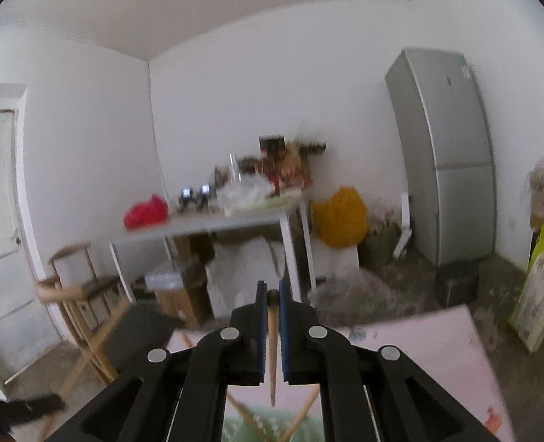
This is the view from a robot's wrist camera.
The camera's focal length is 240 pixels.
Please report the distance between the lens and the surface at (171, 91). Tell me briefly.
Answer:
2.22 metres, roughly.
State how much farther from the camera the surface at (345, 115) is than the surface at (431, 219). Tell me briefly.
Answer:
It's 0.42 metres farther away.
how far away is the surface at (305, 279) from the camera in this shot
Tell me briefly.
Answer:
Roughly 1.68 metres from the viewpoint.
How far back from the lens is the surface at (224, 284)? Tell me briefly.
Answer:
I'd say 1.43 metres.
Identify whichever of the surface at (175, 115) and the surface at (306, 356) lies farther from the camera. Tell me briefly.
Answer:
I'd go with the surface at (175, 115).
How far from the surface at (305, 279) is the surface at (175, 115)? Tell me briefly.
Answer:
Just about 2.13 metres.
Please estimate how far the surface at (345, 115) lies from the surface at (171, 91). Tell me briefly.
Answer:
About 1.89 metres, straight-line.
